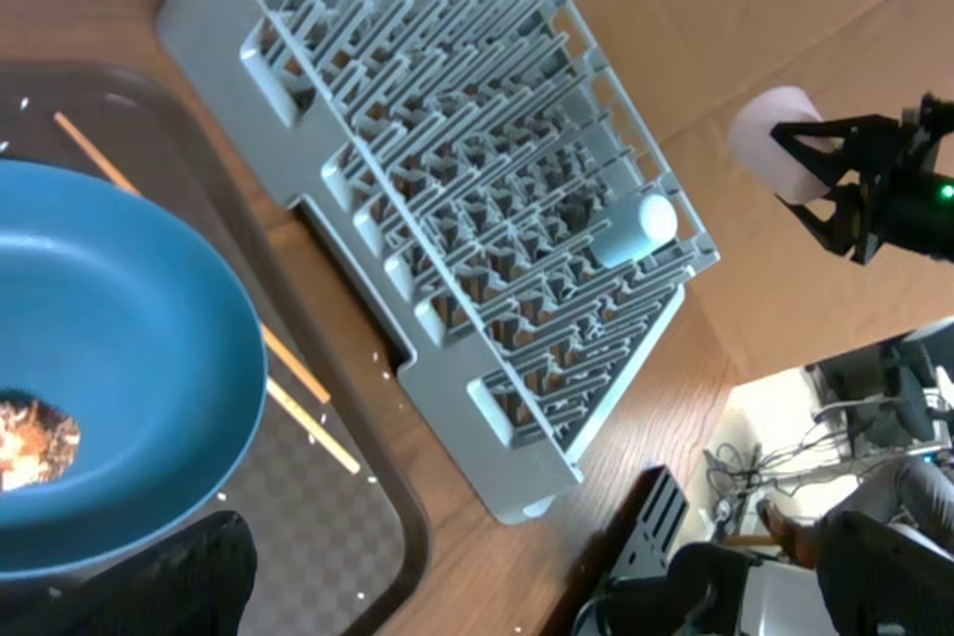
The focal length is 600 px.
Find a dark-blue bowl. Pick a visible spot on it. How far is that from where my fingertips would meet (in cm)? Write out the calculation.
Where the fingertips would meet: pixel (533, 543), depth: about 9.5 cm
Dark-blue bowl: pixel (103, 322), depth: about 33.9 cm
Forward = object depth - fingertip depth = 33.9 - 9.5 = 24.4 cm
Right of the fingertips: about -24.9 cm
Down from the fingertips: about -3.9 cm
Distance = sqrt(forward^2 + right^2 + down^2) = sqrt(24.4^2 + (-24.9)^2 + (-3.9)^2) = 35.1 cm
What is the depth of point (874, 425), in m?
2.789
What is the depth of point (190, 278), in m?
0.356
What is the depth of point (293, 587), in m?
0.366
